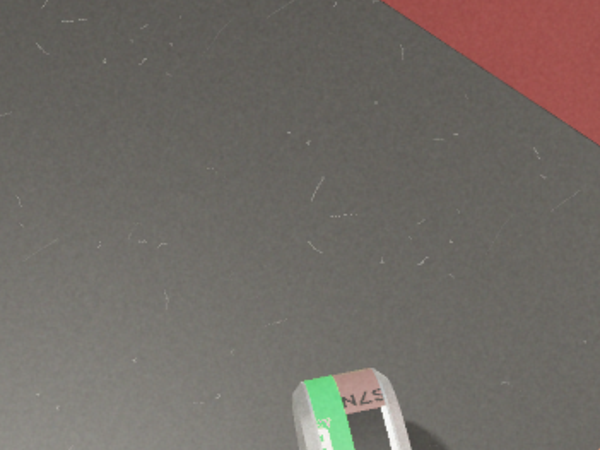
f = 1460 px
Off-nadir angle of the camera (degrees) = 28
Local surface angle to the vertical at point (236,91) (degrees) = 90
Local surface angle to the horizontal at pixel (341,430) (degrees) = 12
